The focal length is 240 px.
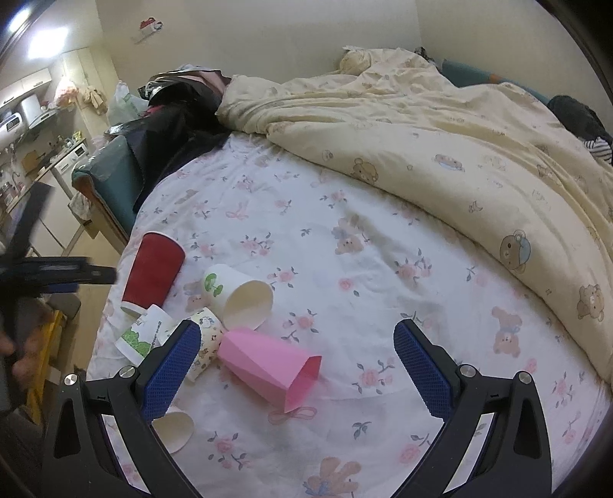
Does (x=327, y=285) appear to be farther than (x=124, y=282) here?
No

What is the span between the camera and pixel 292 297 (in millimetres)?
307

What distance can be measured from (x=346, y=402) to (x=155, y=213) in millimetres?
531

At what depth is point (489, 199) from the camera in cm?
24.3

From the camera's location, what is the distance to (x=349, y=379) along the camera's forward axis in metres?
0.22

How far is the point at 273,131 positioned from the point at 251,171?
0.15 m

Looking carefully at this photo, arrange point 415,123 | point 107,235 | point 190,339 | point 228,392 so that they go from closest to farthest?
1. point 190,339
2. point 228,392
3. point 415,123
4. point 107,235

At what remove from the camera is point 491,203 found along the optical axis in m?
0.24

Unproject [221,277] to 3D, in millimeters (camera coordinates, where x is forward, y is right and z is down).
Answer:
(270, -90, 27)

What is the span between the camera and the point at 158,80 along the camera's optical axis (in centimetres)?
84.4

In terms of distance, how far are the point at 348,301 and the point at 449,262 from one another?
150mm

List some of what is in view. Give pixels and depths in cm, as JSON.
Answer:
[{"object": "pink cup", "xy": [268, 368], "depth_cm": 19.3}]

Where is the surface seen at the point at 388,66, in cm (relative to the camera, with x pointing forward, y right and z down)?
(78.6, 43.5, -89.4)

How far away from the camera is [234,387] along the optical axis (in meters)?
0.23

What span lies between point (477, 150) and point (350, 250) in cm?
35.1

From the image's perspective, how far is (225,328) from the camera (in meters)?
0.25

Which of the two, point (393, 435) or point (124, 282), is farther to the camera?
point (124, 282)

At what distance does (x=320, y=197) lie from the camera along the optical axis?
0.43m
